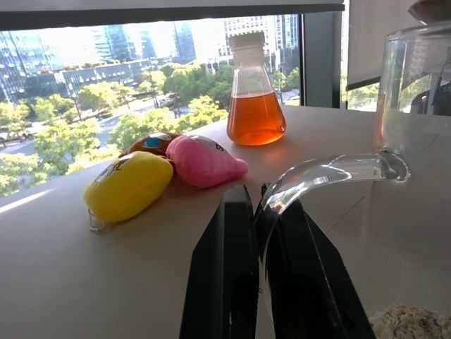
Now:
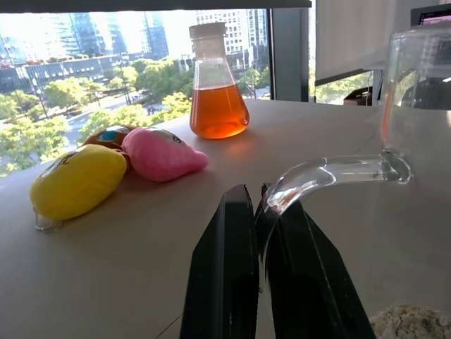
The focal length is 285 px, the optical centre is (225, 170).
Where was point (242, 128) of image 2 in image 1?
[278, 136]
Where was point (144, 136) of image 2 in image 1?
[190, 144]
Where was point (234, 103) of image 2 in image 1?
[271, 111]
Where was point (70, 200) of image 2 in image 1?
[122, 204]
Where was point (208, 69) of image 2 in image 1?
[247, 78]
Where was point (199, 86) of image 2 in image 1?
[237, 94]
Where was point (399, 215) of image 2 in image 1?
out of view
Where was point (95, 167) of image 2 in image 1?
[145, 174]
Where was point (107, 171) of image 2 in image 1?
[155, 178]
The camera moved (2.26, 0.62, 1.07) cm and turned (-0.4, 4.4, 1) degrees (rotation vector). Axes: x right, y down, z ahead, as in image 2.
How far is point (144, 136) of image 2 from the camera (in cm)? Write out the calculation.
In image 1: (190, 144)
Lens distortion: small
Without the rotation = (190, 144) rotated by (0.4, -4.4, -1) degrees = (167, 142)
Shift in x = 167 - 144 = 23 px
Pixels from centre = 167 - 225 = -58 px
Depth = (focal length * move right - pixels from centre * move ahead) / shift = (285 * 2.26 - (-58) * 1.07) / 23 = (644.1 - (-62.06)) / 23 = 706.16 / 23 = 30.7 cm
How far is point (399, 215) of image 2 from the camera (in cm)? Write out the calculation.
In image 1: out of view, so can't triangulate
Depth by eye ~ 16.7 cm
